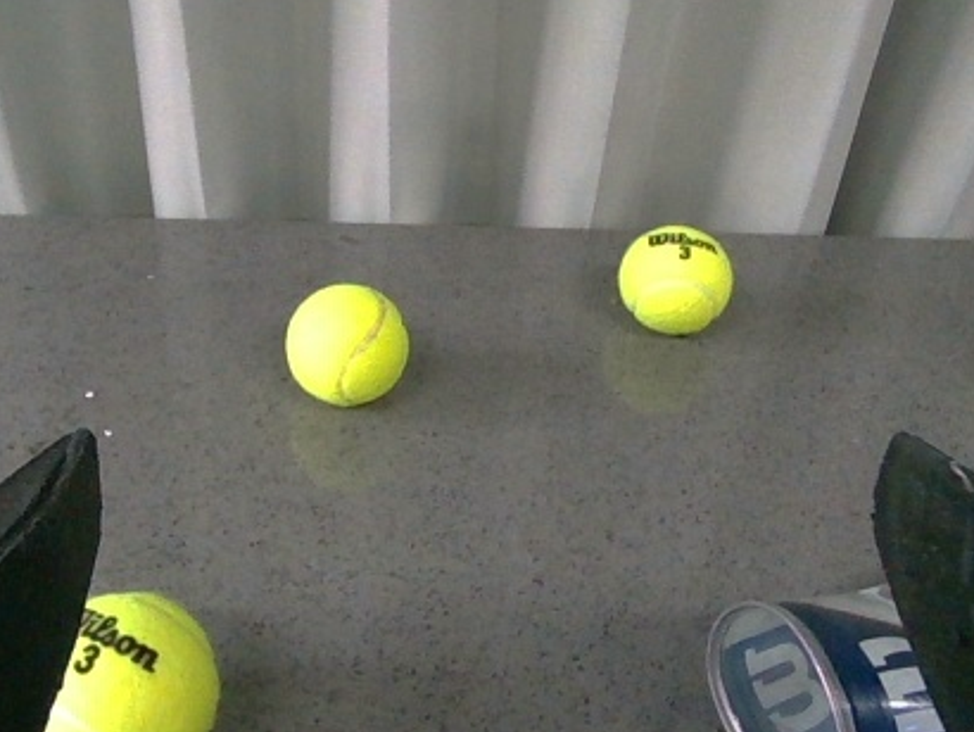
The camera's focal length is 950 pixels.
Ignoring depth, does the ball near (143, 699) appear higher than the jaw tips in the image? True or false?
False.
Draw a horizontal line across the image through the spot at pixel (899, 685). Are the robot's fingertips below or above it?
In the image, the robot's fingertips are above the spot at pixel (899, 685).
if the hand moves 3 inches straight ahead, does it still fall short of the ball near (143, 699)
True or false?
true
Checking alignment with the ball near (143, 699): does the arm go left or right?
To center on the ball near (143, 699), the arm must translate left.
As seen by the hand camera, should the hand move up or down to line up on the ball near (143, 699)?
In my own camera frame, to point at the ball near (143, 699) I have to go down.
